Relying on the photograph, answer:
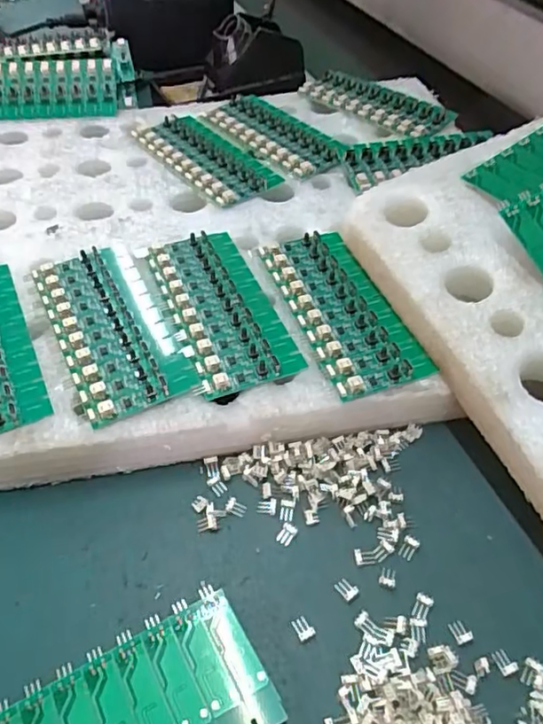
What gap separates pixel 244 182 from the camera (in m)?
0.456

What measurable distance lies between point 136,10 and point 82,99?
0.603 ft

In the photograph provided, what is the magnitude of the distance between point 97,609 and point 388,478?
0.168 metres

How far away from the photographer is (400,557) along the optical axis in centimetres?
29.1

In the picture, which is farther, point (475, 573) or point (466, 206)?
point (466, 206)

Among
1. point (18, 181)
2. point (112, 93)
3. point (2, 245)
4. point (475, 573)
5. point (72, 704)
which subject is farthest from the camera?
point (112, 93)

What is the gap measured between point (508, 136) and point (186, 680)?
0.382 metres

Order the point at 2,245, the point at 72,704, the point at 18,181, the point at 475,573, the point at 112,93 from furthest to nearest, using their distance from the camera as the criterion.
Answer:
the point at 112,93
the point at 18,181
the point at 2,245
the point at 475,573
the point at 72,704

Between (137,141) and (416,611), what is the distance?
16.88 inches

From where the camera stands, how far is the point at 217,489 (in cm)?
31.8

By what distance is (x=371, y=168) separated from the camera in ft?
1.489

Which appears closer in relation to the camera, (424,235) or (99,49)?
(424,235)

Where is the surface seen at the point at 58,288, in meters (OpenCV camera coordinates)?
(-0.137, -0.047, 0.364)

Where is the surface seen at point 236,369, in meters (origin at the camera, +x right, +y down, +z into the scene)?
(-0.020, 0.004, 0.328)

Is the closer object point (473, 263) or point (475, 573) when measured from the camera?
point (475, 573)

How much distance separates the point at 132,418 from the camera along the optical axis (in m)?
0.305

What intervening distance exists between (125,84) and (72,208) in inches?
7.33

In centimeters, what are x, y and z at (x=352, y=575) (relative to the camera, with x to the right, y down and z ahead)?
(4.1, 10.8, 28.5)

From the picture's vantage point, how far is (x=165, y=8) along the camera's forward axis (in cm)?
65.6

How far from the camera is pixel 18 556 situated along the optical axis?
0.290m

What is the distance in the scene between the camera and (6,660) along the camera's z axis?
10.08 inches

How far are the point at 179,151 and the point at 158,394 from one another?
0.255 m

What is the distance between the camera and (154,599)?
0.278m
